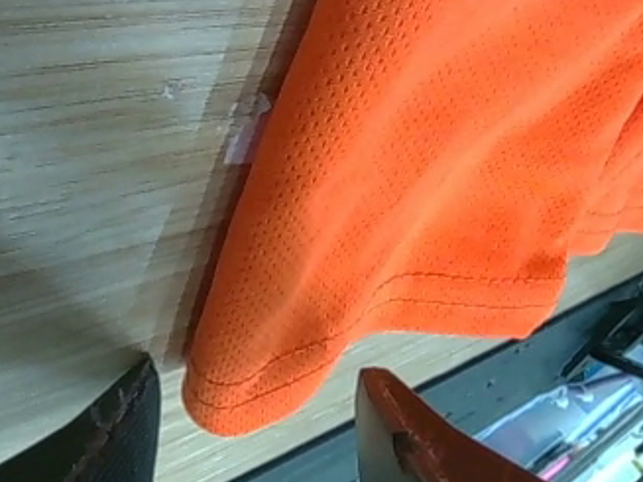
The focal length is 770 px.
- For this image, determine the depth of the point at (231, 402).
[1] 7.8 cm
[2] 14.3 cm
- 2
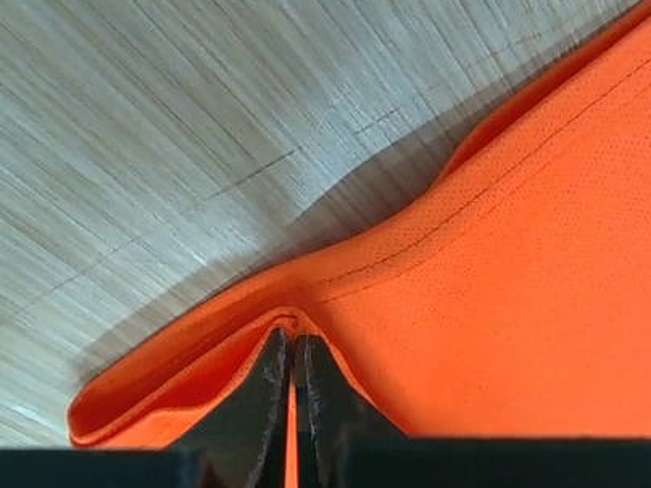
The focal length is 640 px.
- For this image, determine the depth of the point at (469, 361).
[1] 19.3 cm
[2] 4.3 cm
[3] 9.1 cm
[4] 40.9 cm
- 1
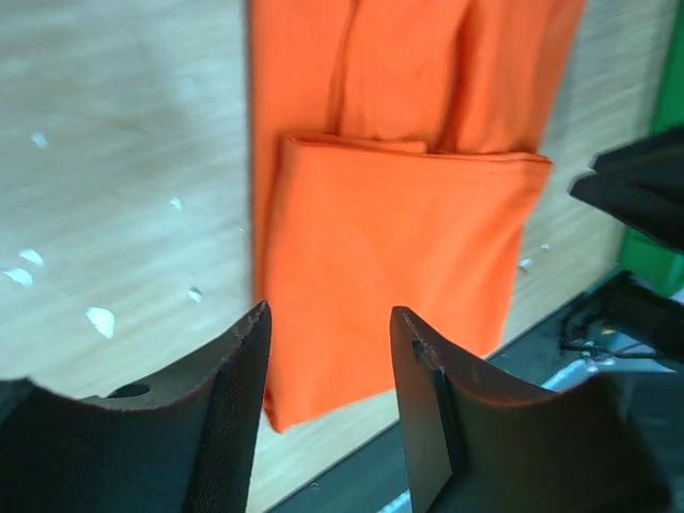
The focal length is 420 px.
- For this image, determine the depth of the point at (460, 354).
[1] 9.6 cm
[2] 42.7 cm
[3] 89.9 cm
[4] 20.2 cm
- 1
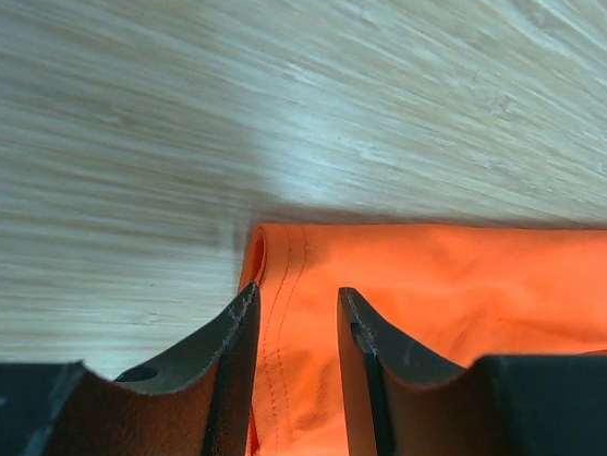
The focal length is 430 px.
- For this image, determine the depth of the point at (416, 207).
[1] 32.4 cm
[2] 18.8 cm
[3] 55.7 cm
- 2
